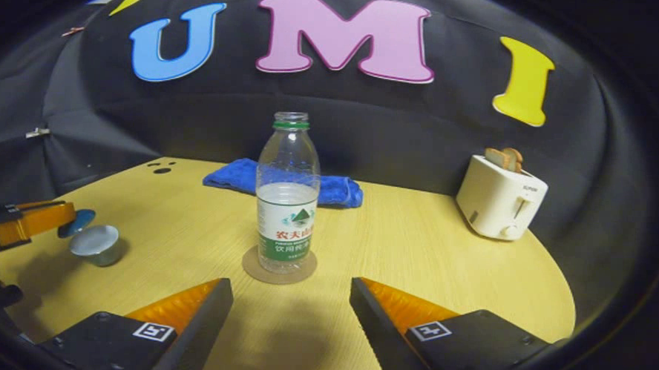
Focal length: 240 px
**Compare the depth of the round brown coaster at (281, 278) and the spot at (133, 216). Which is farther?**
I think the spot at (133, 216).

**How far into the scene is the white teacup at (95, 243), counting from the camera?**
0.178 meters or so.

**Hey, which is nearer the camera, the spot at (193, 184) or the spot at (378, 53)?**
The spot at (378, 53) is nearer.

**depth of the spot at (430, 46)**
It's roughly 0.346 meters from the lens.

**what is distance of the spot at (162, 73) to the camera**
Looks like 0.414 meters.

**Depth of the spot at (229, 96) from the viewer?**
Roughly 0.476 meters.

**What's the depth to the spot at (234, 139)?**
Looks like 0.546 meters.

